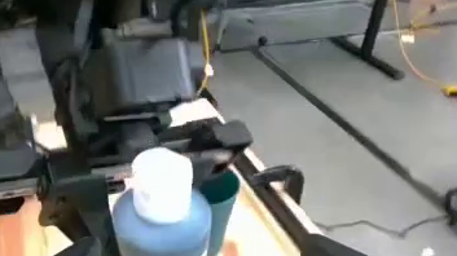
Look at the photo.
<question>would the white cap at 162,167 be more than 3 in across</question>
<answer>No.</answer>
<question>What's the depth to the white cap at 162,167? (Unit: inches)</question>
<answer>Roughly 7.4 in.</answer>
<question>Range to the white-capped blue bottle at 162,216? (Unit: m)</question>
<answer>About 0.193 m.</answer>
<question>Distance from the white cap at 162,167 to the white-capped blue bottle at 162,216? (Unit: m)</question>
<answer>~0.023 m</answer>
